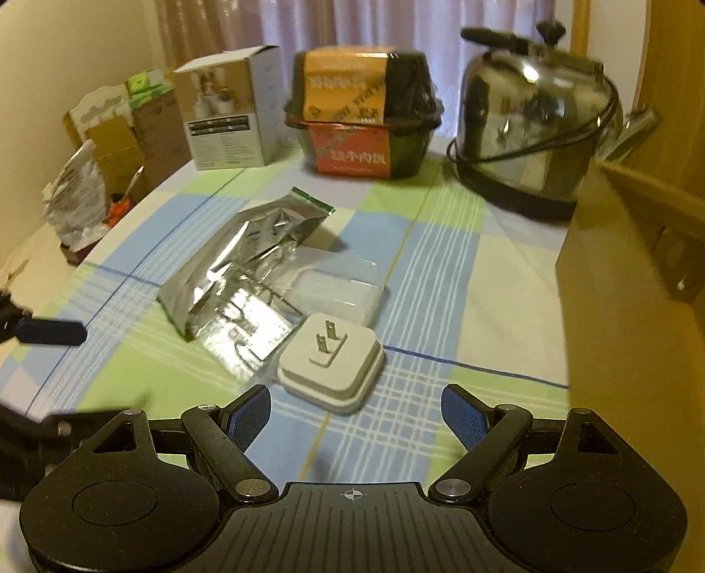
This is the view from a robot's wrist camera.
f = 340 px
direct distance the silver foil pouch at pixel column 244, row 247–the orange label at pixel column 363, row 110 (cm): 21
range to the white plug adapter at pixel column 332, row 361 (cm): 22
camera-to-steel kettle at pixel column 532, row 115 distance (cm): 31
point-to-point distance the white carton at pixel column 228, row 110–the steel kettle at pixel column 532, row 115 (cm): 41
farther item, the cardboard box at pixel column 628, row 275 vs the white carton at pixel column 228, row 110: white carton
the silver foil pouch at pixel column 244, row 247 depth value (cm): 29
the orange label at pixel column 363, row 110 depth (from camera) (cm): 36
